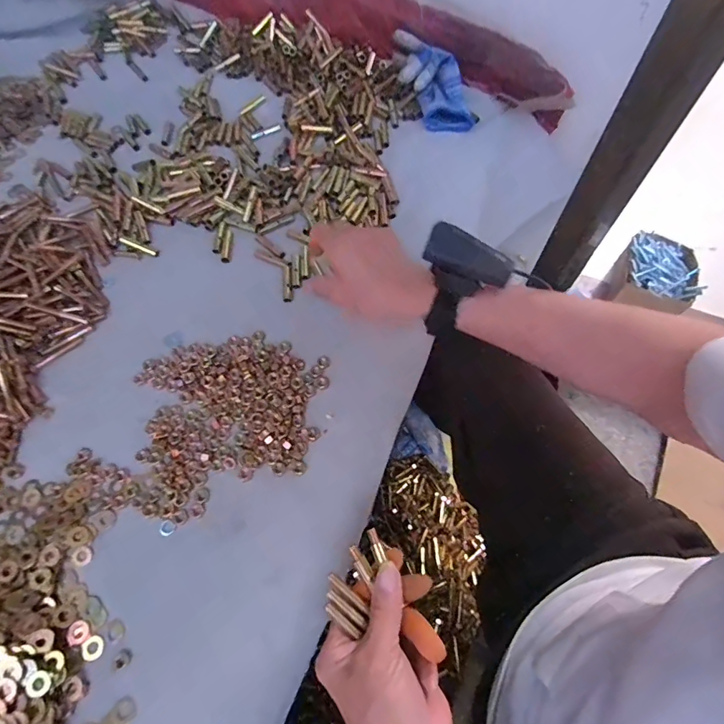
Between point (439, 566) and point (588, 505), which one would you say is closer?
point (588, 505)

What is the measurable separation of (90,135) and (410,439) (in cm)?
74.6

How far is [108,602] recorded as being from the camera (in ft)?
1.20

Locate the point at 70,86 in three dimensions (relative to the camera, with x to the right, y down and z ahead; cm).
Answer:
(-46.4, -43.9, 69.2)

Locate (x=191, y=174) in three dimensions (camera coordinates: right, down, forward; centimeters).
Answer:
(-22.0, -24.2, 56.1)

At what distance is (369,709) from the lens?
267 mm

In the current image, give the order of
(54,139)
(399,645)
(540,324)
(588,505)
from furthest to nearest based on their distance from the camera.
(54,139) > (588,505) > (540,324) > (399,645)

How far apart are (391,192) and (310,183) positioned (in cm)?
10.9

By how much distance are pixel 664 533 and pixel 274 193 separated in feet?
1.93

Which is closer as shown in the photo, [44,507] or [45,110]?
[44,507]

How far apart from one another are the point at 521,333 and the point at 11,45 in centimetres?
98.5

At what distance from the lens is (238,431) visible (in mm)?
424

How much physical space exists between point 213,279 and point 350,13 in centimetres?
46.9

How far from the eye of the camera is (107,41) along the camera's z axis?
73.9cm

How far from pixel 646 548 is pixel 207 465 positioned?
1.523 feet

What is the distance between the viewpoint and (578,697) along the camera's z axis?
0.28 m

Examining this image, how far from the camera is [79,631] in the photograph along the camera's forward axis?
35.9cm

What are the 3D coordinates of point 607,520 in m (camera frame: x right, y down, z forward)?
(0.280, 0.181, 0.496)

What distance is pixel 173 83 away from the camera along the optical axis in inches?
26.99

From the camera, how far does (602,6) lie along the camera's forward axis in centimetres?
53.7

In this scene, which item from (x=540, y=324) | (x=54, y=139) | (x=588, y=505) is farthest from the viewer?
(x=54, y=139)

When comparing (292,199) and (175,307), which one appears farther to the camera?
(292,199)

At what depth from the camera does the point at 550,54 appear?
612 millimetres
